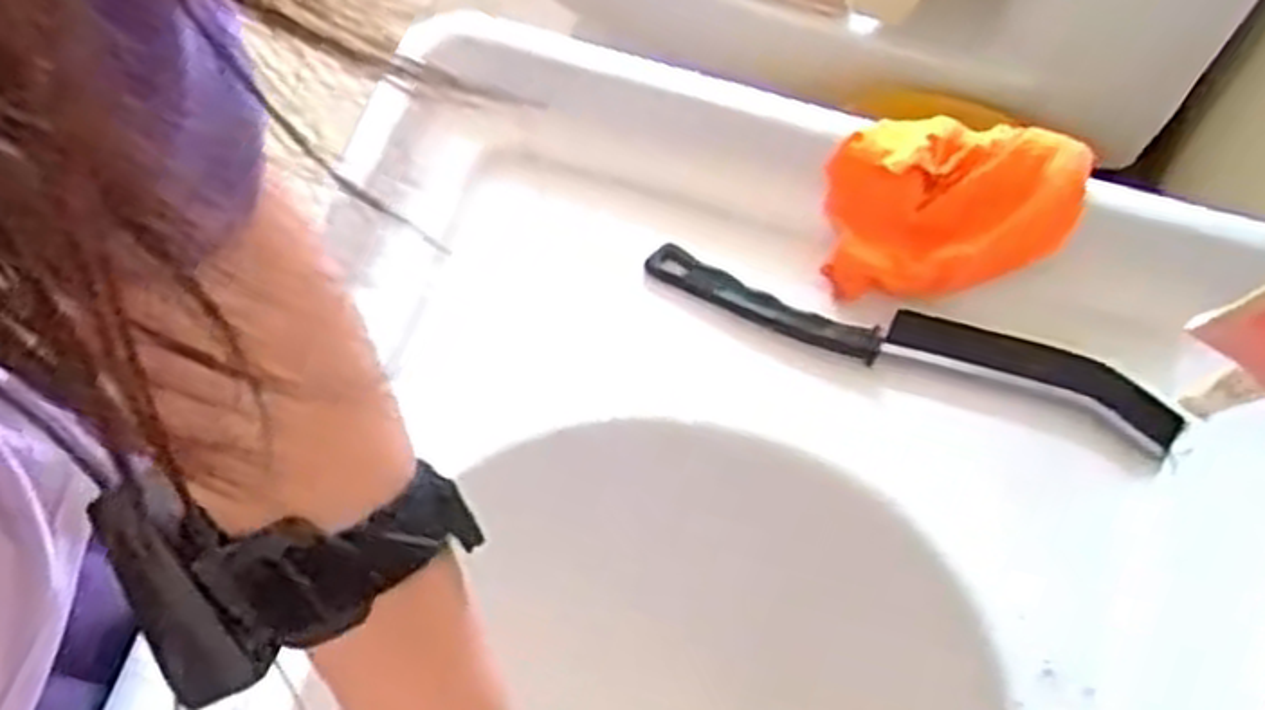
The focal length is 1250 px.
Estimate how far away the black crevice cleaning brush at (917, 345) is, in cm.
53.8
